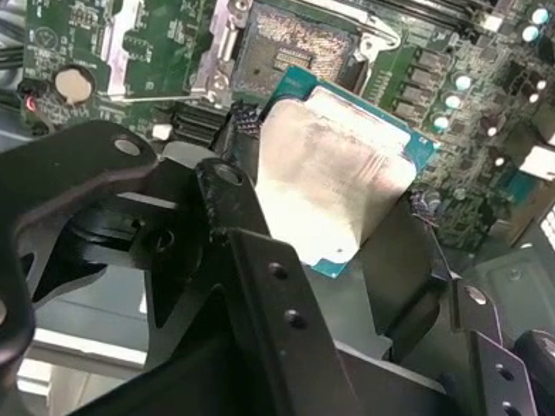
Order point (508,214) and point (286,194) by distance to the camera: which is closest?
point (286,194)
What's the depth of point (358,53) in this frame? In cm, please. Round it.
30
How far is point (99,234) from where the picture was taken? In cm, please. Round it.
10
